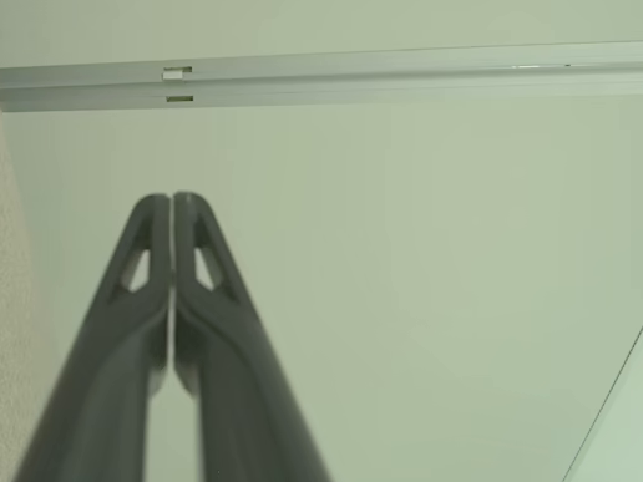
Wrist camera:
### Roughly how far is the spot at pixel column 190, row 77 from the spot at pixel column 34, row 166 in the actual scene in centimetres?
23.9 centimeters.

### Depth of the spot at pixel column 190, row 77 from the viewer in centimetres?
68.1 centimeters.

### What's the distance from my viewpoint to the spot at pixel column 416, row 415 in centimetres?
111.9 centimeters.

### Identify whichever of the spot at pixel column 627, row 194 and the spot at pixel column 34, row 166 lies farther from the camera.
The spot at pixel column 627, row 194.

